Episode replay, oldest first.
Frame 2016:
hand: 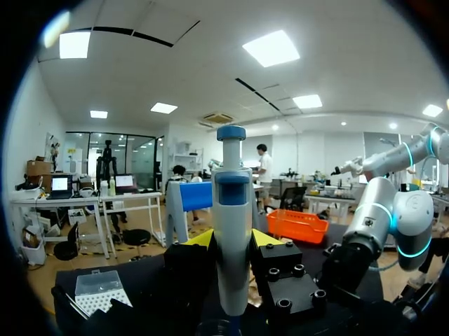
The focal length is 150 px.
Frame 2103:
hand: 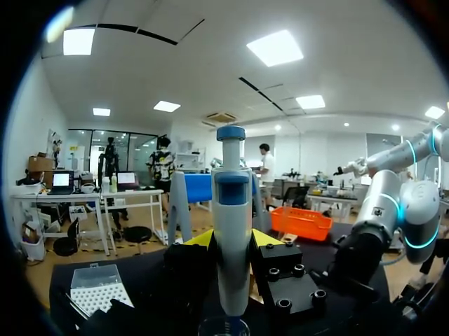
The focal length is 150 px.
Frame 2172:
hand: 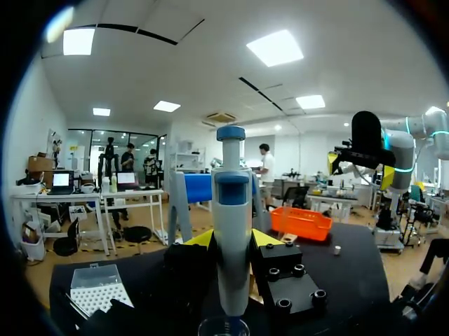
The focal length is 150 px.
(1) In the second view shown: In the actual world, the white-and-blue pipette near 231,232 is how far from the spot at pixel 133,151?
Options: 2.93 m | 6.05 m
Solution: 6.05 m
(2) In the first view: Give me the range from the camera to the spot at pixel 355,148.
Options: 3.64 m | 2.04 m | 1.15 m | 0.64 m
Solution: 3.64 m
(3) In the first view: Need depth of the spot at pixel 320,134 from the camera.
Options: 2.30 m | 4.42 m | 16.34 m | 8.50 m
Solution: 4.42 m
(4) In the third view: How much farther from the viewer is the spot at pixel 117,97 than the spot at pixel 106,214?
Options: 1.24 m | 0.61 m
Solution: 1.24 m
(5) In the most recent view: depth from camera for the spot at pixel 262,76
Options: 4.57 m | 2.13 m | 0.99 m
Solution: 2.13 m
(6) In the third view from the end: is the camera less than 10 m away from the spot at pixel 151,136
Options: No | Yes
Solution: Yes
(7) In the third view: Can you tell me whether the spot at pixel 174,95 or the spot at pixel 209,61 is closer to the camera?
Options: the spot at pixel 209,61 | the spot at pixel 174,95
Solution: the spot at pixel 209,61
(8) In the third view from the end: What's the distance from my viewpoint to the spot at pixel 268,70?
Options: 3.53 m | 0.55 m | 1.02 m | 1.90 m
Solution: 1.90 m
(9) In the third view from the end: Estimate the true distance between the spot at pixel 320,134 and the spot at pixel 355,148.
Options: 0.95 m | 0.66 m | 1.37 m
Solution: 1.37 m
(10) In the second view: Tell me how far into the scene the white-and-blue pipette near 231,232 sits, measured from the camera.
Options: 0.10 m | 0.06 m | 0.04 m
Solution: 0.10 m
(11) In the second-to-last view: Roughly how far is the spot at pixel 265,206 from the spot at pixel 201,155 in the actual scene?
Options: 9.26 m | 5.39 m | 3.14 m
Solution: 3.14 m
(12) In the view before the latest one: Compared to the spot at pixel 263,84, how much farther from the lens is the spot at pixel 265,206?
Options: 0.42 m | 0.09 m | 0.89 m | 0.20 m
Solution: 0.89 m
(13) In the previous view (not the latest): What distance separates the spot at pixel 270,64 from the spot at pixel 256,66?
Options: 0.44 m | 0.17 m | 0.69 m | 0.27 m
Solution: 0.27 m
